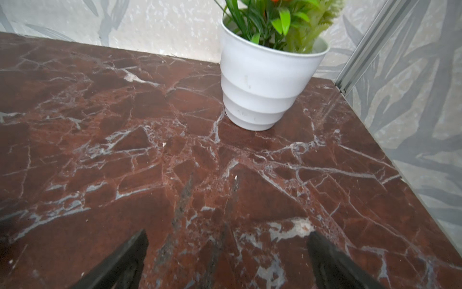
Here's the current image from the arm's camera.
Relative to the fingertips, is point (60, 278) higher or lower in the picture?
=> lower
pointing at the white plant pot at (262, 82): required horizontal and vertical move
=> right 4.3 centimeters / up 6.5 centimeters
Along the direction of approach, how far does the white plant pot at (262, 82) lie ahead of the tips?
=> 12.5 centimeters
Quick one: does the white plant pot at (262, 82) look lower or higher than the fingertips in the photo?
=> higher
